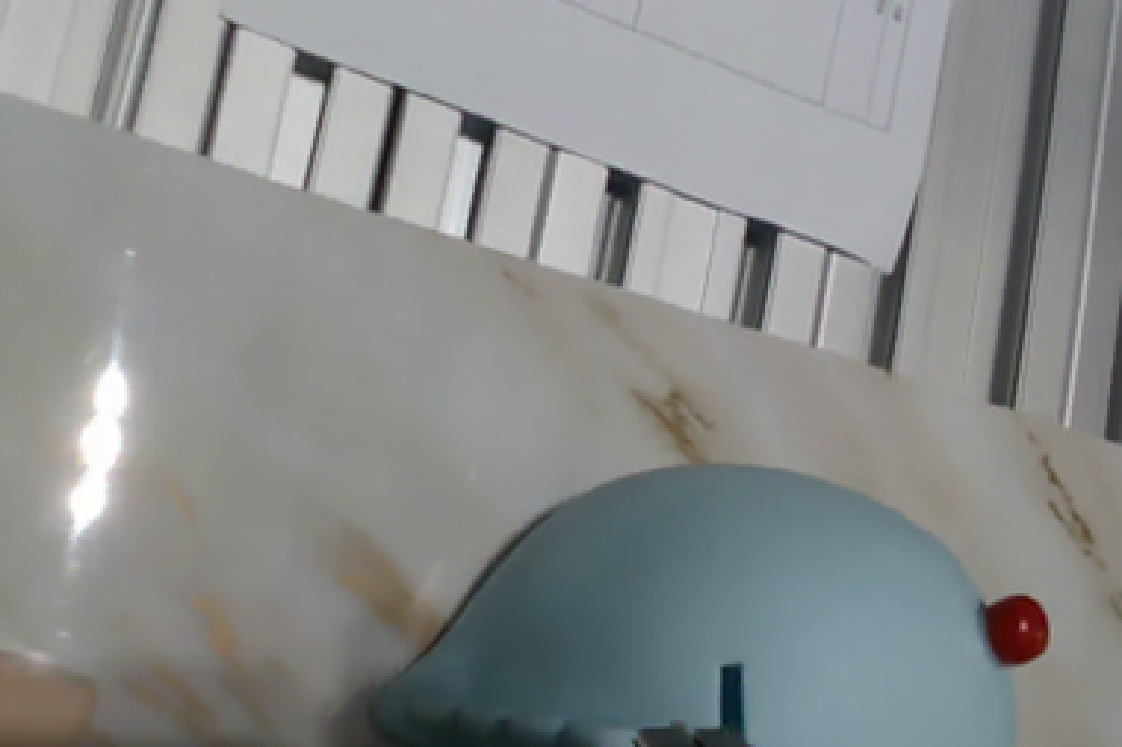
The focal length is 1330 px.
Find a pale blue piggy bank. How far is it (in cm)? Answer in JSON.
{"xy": [698, 571], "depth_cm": 27.4}
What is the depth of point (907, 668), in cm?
26.3
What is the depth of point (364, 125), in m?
0.355
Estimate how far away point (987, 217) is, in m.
0.417
